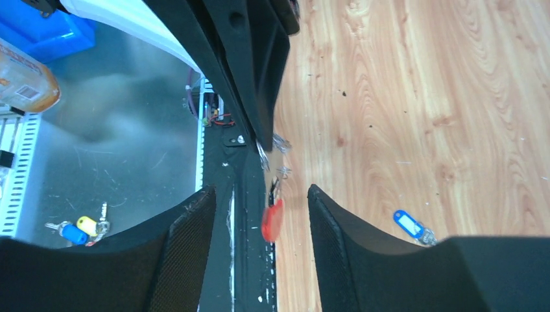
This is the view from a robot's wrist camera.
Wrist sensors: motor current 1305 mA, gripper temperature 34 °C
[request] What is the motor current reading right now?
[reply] The motor current is 1305 mA.
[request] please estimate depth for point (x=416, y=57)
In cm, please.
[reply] 49.3 cm
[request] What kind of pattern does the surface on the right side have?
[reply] Light brown wood grain
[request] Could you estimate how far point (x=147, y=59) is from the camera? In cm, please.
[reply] 56.6 cm
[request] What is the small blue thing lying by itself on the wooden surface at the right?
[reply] It looks like a blue key tag with a metal ring or keys attached.
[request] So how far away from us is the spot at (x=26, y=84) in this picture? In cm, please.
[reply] 49.5 cm
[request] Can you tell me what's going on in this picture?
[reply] A black robotic arm or gripper holds a small item with a red tag above a light wooden surface, with a grey area at the left where more colored tags lie.
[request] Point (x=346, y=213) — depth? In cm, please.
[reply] 10.1 cm
